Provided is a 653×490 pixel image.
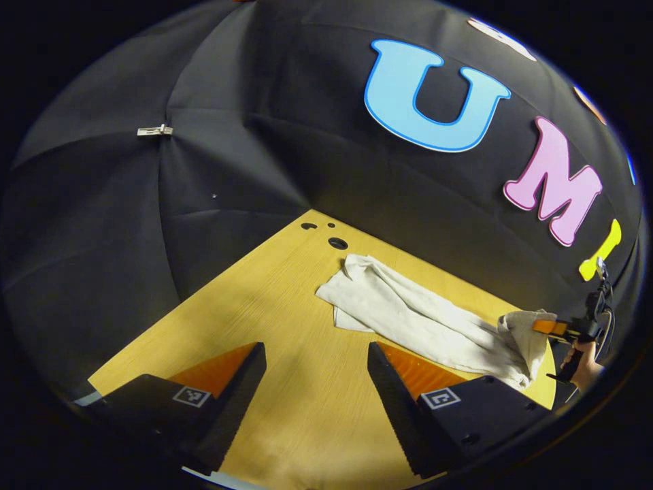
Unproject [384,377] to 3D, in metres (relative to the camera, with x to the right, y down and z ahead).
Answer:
(0.036, 0.090, 0.105)

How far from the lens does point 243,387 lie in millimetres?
88

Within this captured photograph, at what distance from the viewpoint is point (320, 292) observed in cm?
40.9

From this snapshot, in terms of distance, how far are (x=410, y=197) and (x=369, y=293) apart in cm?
30.3

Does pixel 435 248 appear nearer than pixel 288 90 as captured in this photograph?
No

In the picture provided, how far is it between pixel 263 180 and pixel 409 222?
0.460m

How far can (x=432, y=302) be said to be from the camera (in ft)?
1.533

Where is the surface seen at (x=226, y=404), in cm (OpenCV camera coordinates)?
(-4.4, 8.0, 6.4)

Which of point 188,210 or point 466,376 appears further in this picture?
point 188,210

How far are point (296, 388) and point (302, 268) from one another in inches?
11.07

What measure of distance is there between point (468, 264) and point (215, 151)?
2.787 ft

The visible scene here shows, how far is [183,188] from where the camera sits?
1.716 ft

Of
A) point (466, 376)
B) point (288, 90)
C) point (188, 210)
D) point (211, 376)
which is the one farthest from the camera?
point (188, 210)

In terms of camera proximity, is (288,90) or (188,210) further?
(188,210)

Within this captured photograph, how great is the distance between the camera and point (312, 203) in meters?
0.689

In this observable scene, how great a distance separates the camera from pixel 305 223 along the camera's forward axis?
63.5 centimetres

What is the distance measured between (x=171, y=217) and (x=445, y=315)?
81.4 cm

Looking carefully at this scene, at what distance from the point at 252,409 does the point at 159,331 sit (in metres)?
0.179

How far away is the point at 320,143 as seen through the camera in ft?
1.707

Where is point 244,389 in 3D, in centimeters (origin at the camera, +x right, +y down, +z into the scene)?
(-4.5, 9.1, 8.9)

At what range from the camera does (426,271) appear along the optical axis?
1.994 feet

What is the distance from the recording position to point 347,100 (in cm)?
40.9

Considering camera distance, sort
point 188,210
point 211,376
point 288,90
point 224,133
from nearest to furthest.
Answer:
point 211,376 → point 288,90 → point 224,133 → point 188,210
